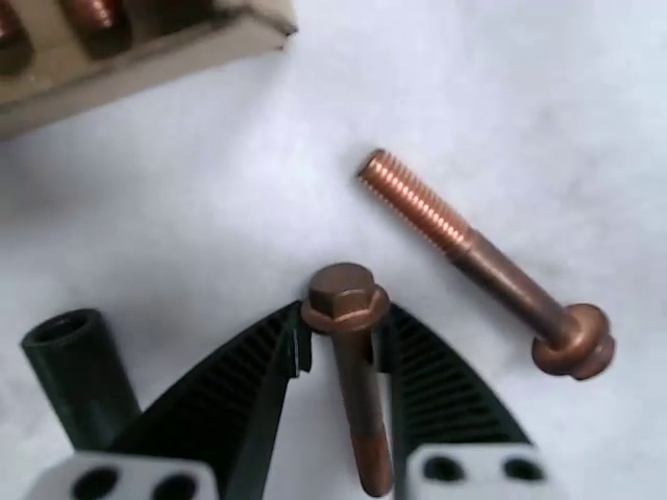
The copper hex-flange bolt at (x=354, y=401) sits 12 centimetres from the camera.
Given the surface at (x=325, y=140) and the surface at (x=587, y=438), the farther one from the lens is the surface at (x=587, y=438).
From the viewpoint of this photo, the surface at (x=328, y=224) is 11 centimetres away.
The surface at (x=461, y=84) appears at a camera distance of 10 centimetres.
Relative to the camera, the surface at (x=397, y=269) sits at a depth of 12 centimetres.
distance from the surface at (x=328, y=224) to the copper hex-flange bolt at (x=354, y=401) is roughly 5 centimetres
